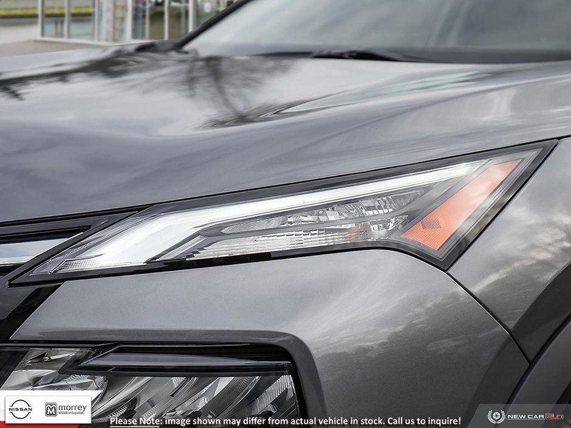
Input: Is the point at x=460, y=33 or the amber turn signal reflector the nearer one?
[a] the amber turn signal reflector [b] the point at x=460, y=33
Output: a
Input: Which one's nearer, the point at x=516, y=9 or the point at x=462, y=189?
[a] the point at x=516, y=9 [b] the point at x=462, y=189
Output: b
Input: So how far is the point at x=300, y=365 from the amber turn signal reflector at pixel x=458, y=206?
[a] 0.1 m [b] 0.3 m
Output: b
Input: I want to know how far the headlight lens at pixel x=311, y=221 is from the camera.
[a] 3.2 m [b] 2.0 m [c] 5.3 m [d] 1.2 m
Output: d
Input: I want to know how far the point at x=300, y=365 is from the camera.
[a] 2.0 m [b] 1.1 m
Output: b
